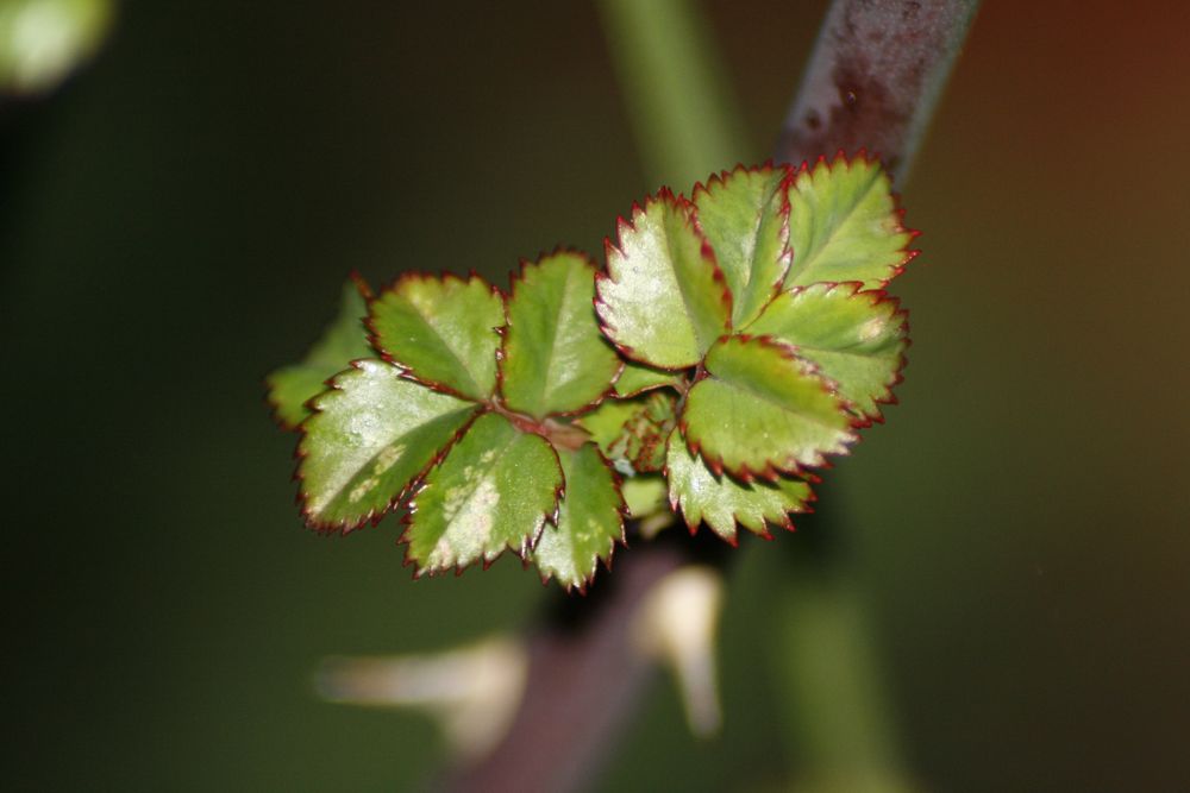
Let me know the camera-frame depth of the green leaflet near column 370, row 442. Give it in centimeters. 10.3
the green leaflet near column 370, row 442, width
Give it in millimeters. 8
